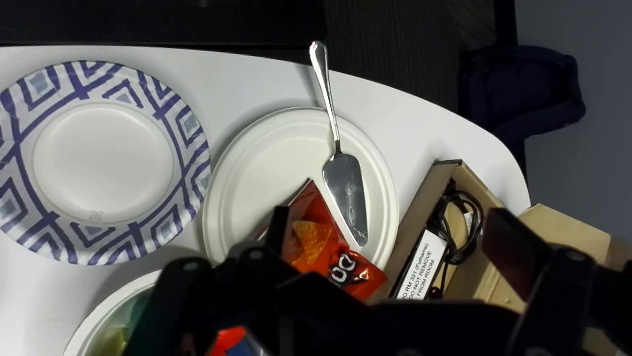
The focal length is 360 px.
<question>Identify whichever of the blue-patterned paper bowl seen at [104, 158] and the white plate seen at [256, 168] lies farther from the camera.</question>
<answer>The white plate</answer>
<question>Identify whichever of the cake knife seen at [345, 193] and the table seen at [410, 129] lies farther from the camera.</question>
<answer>The table</answer>
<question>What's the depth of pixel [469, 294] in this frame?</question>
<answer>About 44.5 cm</answer>
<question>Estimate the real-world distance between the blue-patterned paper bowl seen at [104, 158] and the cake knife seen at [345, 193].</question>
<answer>About 22.8 cm</answer>
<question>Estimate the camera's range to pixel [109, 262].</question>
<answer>About 26.0 cm</answer>
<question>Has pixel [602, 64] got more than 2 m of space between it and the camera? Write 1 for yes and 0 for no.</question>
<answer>0</answer>
